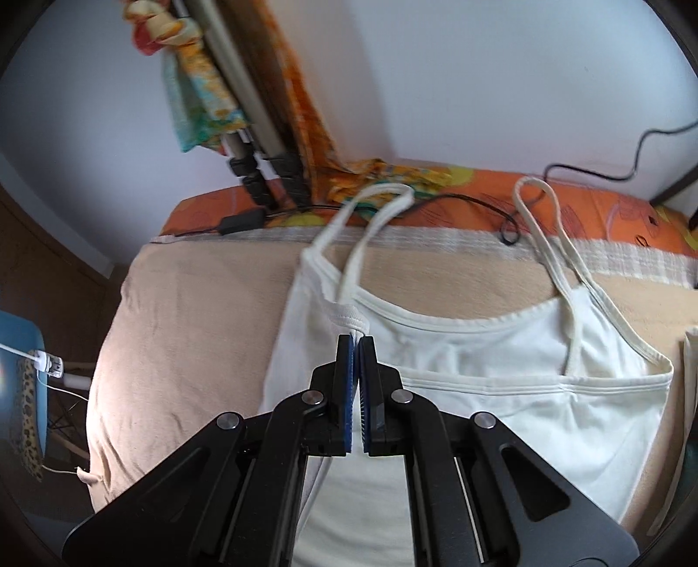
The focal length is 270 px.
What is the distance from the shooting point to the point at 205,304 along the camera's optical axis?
231 millimetres

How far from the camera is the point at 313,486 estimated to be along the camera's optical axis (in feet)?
0.45

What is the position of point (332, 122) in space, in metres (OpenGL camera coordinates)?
(-0.019, 0.144, -0.220)

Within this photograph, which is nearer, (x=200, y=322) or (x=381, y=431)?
(x=381, y=431)

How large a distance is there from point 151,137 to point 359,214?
1.023 ft

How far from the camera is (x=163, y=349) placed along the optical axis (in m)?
0.22

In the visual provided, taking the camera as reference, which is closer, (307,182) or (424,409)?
(424,409)

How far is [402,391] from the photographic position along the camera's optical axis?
7.9cm

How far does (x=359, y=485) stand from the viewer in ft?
0.44

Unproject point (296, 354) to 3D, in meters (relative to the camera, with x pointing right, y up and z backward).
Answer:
(-0.040, -0.054, -0.187)

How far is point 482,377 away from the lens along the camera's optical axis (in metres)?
0.14

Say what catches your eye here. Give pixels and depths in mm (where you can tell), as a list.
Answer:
- blue chair (26, 336)
- beige blanket (183, 314): 234 mm
- white strappy camisole (502, 375): 138 mm

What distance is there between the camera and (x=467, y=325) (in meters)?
0.16

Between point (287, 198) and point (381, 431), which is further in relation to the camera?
point (287, 198)

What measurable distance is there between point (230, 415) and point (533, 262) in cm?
20.5

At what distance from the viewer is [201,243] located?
0.883ft

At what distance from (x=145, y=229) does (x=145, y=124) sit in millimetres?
388

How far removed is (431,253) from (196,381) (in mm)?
224
